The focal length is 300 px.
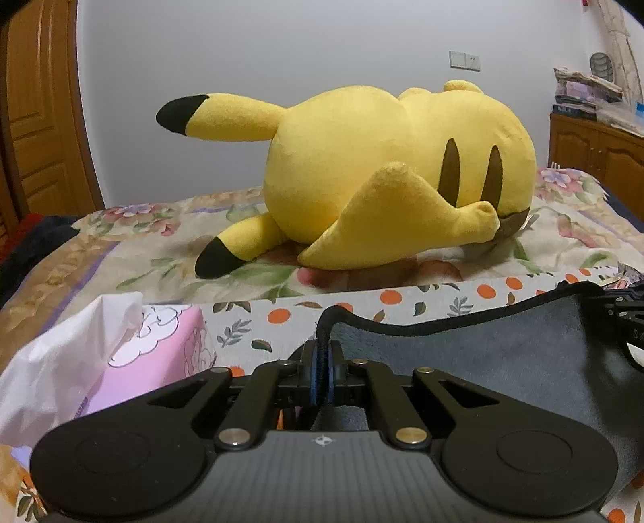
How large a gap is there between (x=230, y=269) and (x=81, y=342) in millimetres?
274

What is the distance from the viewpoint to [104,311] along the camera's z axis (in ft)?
0.470

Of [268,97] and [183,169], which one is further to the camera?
[183,169]

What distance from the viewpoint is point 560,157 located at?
119.3cm

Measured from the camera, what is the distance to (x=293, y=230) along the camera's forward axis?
0.361 meters

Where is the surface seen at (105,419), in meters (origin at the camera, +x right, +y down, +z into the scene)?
(-0.056, 0.036, 0.055)

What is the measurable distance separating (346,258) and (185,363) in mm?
192

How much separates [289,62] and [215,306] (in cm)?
126.5

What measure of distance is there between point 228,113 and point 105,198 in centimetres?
153.3

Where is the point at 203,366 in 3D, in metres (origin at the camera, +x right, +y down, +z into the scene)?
(-0.088, 0.063, 0.197)

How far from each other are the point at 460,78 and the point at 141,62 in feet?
5.158

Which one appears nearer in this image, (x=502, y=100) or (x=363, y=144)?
(x=363, y=144)

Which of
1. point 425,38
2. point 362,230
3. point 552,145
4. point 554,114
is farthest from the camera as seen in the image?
point 552,145

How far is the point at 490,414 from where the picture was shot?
6.3cm

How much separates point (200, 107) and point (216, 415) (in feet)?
1.143

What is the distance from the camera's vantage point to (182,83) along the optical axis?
1.070m

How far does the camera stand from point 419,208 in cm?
25.7

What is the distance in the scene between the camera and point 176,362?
0.161 metres

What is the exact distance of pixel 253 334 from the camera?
252 mm

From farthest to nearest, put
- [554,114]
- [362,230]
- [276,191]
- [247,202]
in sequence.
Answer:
[554,114] > [247,202] > [276,191] > [362,230]

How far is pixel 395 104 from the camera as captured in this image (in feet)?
1.077

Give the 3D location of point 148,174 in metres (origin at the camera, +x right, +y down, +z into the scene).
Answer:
(-0.917, -0.542, 1.297)

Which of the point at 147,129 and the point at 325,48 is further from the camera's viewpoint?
the point at 147,129
